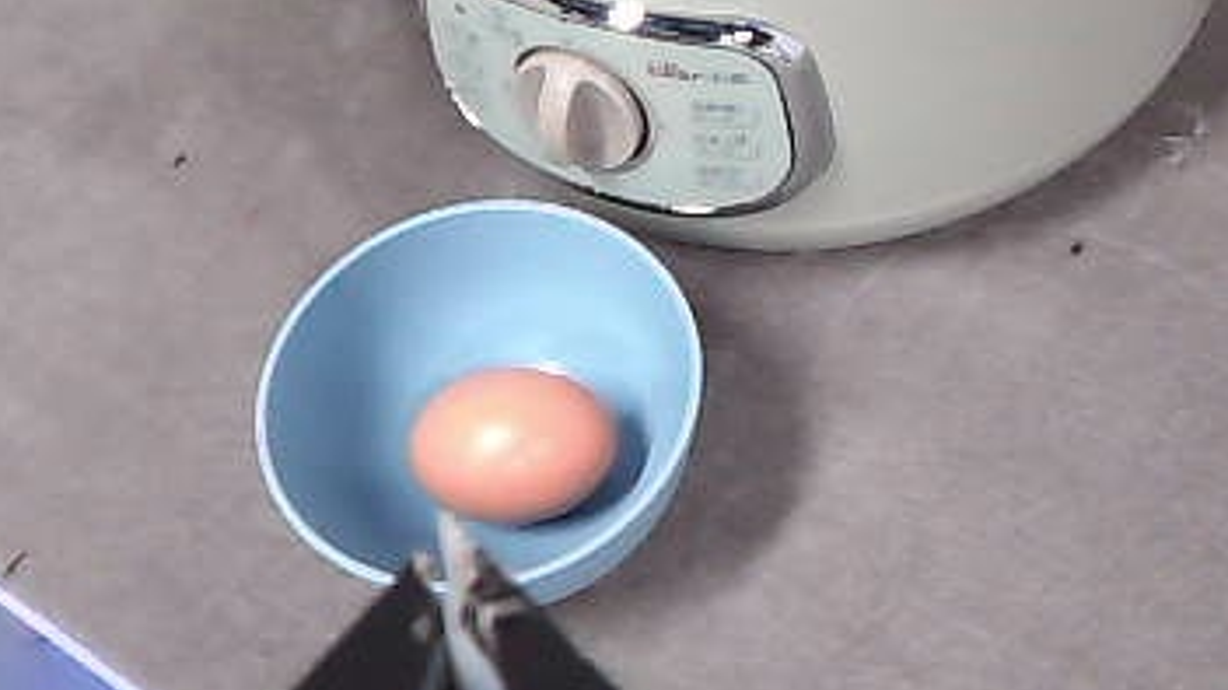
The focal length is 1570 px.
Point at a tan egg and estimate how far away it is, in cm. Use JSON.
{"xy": [516, 446], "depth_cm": 42.1}
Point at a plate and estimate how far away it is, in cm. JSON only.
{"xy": [358, 404], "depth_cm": 45.0}
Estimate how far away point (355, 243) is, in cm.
52.1
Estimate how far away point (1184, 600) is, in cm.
39.4
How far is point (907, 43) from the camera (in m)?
0.385
